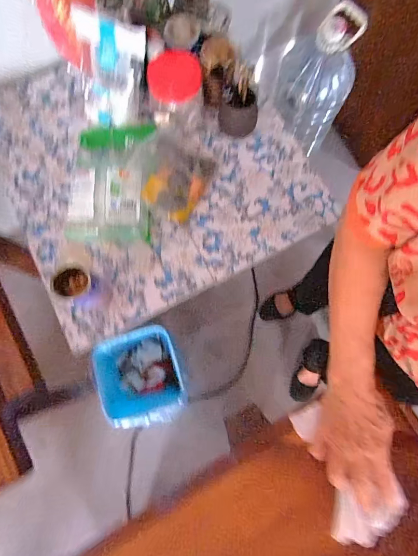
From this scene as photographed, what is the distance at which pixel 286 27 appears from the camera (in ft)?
3.56

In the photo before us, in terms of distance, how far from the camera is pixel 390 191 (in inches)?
9.97

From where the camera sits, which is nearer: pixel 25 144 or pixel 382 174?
pixel 382 174

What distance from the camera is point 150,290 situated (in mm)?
639

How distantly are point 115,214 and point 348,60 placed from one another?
81.7cm

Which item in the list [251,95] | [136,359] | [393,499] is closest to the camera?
[393,499]

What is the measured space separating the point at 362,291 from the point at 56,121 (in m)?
0.70

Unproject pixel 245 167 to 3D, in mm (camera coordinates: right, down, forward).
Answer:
(76, -230, 691)

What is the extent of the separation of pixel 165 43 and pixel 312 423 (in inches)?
26.41

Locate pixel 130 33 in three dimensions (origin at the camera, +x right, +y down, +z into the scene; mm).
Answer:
(-132, -410, 559)

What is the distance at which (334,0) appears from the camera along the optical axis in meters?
1.02

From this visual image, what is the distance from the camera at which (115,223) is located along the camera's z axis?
636 mm

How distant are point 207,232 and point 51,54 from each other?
0.53 m

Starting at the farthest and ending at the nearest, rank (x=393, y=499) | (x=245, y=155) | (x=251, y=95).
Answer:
1. (x=245, y=155)
2. (x=251, y=95)
3. (x=393, y=499)

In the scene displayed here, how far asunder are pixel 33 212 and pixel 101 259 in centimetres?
17.8

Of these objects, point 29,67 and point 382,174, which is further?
point 29,67

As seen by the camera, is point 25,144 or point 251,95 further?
point 25,144

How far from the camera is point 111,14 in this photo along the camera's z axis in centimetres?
59.6

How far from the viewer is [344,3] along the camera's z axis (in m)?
0.88

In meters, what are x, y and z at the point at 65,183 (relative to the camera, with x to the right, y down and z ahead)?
(-0.293, -0.194, 0.679)

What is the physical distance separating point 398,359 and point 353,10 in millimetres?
938

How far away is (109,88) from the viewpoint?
642 millimetres

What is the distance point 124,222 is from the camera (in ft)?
2.09
